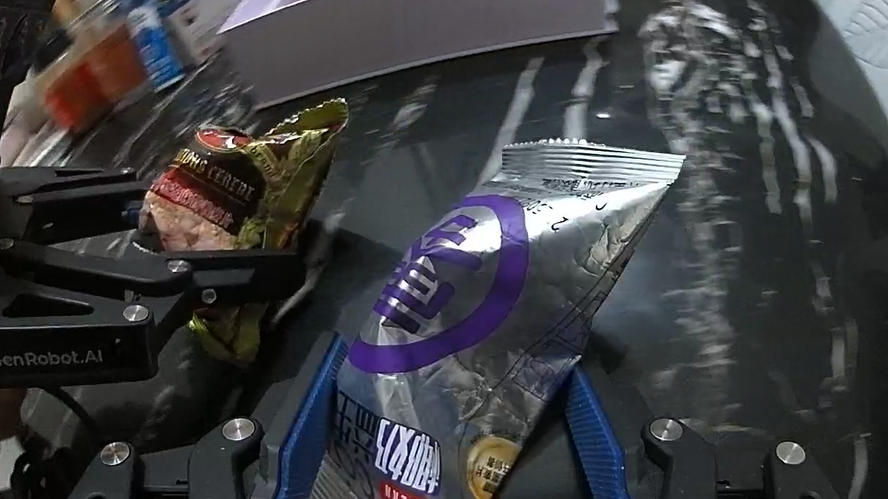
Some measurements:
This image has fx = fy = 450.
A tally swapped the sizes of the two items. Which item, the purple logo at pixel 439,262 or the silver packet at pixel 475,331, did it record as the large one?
the purple logo

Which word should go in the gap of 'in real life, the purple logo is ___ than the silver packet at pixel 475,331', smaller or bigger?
smaller

